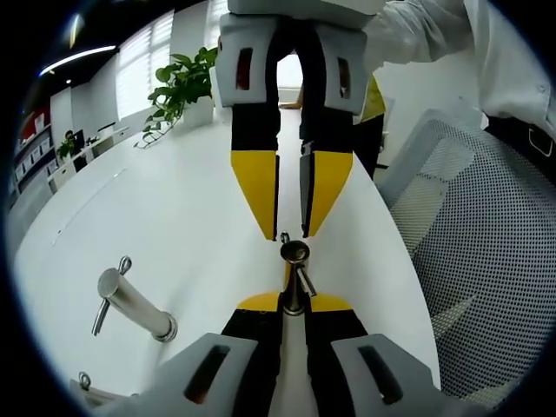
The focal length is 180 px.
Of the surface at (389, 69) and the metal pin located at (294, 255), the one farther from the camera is the surface at (389, 69).
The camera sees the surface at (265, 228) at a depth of 3.6 inches.
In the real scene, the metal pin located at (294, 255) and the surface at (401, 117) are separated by 81.7 inches, point to point.
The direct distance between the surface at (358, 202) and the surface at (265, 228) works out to 6.5 inches.
